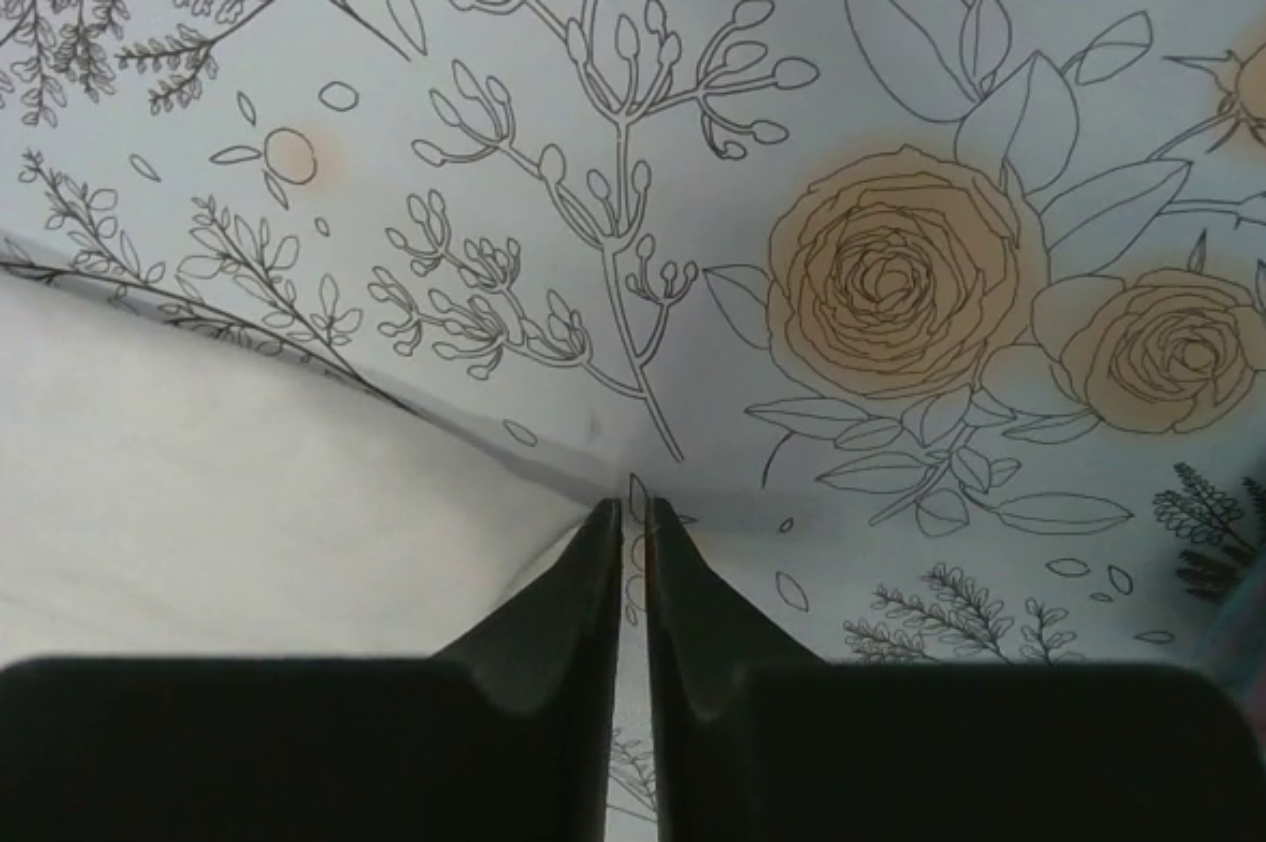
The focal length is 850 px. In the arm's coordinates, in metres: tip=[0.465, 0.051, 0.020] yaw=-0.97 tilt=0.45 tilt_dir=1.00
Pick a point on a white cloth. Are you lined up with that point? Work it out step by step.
White cloth: pixel (168, 490)
Spot straight below the gripper: (635, 506)
Offset right in the image ≈ -0.095 m
Offset up in the image ≈ -0.005 m
Image right, in the arm's axes = (cos(yaw), sin(yaw)) = (cos(-0.97), sin(-0.97)) = (0.565, -0.825)
Image up, in the arm's axes = (-sin(yaw), cos(yaw)) = (0.825, 0.565)
Move = offset right × image right + offset up × image up = -0.095 × (0.565, -0.825) + (-0.005) × (0.825, 0.565) = (-0.058, 0.076) m
Goal = tip + move = (0.465, 0.051) + (-0.058, 0.076) = (0.407, 0.127) m
Distance to move = √((-0.058)² + 0.076²) = 0.096 m
Lined up (within 0.02 m)? 0.096 ≥ 0.02, so no
